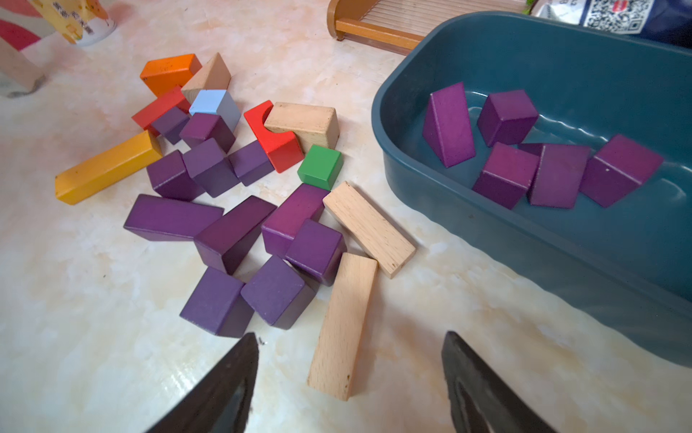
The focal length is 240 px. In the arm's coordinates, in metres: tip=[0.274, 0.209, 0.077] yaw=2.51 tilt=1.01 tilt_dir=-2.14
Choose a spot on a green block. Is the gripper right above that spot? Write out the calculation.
Green block: pixel (323, 163)
Going straight down, the gripper lands at: (357, 352)
Gap right in the image: about -0.027 m
Gap up in the image: about 0.132 m
Image right, in the arm's axes = (cos(yaw), sin(yaw)) = (cos(2.51), sin(2.51)) = (-0.807, 0.590)
Image up, in the arm's axes = (-sin(yaw), cos(yaw)) = (-0.590, -0.807)
Move = gap right * image right + gap up * image up = -0.027 * (-0.807, 0.590) + 0.132 * (-0.590, -0.807) = (-0.056, -0.122) m
New position = tip + move = (0.274, 0.209) + (-0.056, -0.122) = (0.218, 0.087) m
Length of the move = sqrt((-0.056)^2 + (-0.122)^2) = 0.134 m
Lined up (within 0.02 m)? 0.134 >= 0.02, so no
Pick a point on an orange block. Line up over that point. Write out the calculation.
Orange block: pixel (164, 74)
Going straight down, the gripper lands at: (357, 352)
Gap right in the image: about -0.214 m
Gap up in the image: about 0.254 m
Image right, in the arm's axes = (cos(yaw), sin(yaw)) = (cos(2.51), sin(2.51)) = (-0.807, 0.590)
Image up, in the arm's axes = (-sin(yaw), cos(yaw)) = (-0.590, -0.807)
Move = gap right * image right + gap up * image up = -0.214 * (-0.807, 0.590) + 0.254 * (-0.590, -0.807) = (0.023, -0.331) m
New position = tip + move = (0.274, 0.209) + (0.023, -0.331) = (0.297, -0.122) m
Length of the move = sqrt(0.023^2 + (-0.331)^2) = 0.332 m
Lined up before the move (within 0.02 m)? 0.332 >= 0.02, so no
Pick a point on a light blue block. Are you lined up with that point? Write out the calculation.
Light blue block: pixel (212, 101)
Going straight down, the gripper lands at: (357, 352)
Gap right in the image: about -0.139 m
Gap up in the image: about 0.200 m
Image right, in the arm's axes = (cos(yaw), sin(yaw)) = (cos(2.51), sin(2.51)) = (-0.807, 0.590)
Image up, in the arm's axes = (-sin(yaw), cos(yaw)) = (-0.590, -0.807)
Move = gap right * image right + gap up * image up = -0.139 * (-0.807, 0.590) + 0.200 * (-0.590, -0.807) = (-0.006, -0.243) m
New position = tip + move = (0.274, 0.209) + (-0.006, -0.243) = (0.268, -0.034) m
Length of the move = sqrt((-0.006)^2 + (-0.243)^2) = 0.243 m
Lined up (within 0.02 m)? 0.243 >= 0.02, so no
